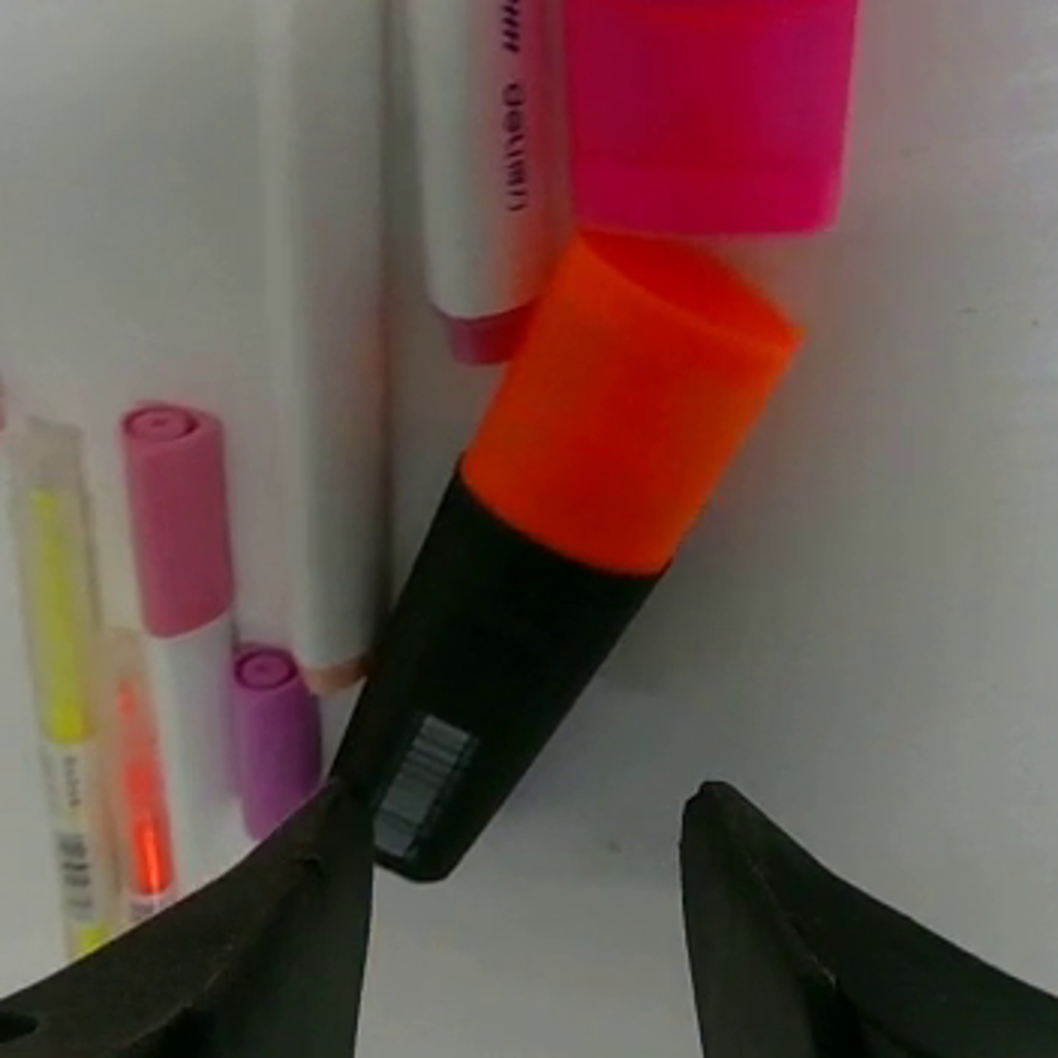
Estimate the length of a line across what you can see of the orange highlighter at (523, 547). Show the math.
Physical size ~ 2.6 cm
Endpoints: (443, 503), (635, 609)
Size in pixels = sqrt((635 - 443)**2 + (609 - 503)**2) = 219 px
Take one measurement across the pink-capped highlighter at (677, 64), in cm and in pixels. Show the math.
Physical size ~ 2.5 cm
Endpoints: (569, 64), (849, 64)
Size in pixels = 849 - 569 = 280 px
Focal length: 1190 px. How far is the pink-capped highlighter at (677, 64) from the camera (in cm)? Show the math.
Depth = focal length * physical size / size in pixels = 1190 * 2.5 / 280 = 10.6 cm
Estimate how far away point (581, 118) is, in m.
0.111
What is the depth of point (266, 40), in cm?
11.8
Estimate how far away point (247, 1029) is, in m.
0.083
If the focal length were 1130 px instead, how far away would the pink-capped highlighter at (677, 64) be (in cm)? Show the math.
Depth = focal length * physical size / size in pixels = 1130 * 2.5 / 280 = 10.1 cm
